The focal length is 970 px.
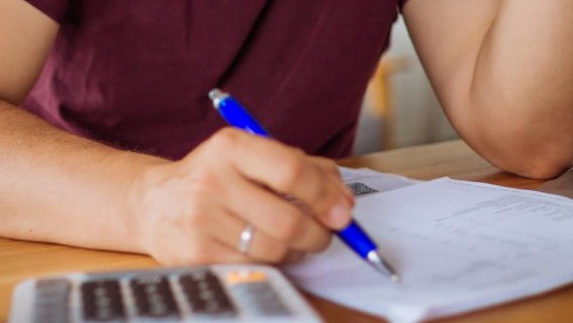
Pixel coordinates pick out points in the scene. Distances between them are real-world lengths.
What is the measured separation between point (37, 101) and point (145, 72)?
0.16m

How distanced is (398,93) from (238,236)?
3707mm

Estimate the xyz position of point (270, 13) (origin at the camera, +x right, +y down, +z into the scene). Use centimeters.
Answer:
(-2, -17, 112)

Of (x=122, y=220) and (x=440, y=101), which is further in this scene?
(x=440, y=101)

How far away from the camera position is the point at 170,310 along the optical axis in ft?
1.46

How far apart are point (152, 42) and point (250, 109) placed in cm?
14

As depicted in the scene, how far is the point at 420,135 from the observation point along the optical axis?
439 cm

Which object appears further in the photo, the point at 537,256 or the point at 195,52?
the point at 195,52

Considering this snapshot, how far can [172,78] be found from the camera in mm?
1074

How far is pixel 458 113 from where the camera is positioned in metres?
1.01

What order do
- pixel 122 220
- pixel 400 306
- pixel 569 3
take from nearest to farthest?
pixel 400 306 < pixel 122 220 < pixel 569 3

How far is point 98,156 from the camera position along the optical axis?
2.24 ft

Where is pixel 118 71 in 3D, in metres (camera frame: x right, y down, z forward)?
(-0.18, -0.10, 1.06)

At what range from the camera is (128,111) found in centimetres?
108

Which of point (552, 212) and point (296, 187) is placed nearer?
point (296, 187)

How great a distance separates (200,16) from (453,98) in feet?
0.95

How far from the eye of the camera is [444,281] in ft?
1.78

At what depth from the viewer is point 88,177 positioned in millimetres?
669

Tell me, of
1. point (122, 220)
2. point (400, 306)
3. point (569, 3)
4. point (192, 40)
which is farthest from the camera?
point (192, 40)

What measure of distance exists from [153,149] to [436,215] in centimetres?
50

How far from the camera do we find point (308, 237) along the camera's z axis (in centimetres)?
55

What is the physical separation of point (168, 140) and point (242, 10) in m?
0.17

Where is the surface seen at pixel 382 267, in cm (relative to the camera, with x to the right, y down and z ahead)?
(6, 6, 56)
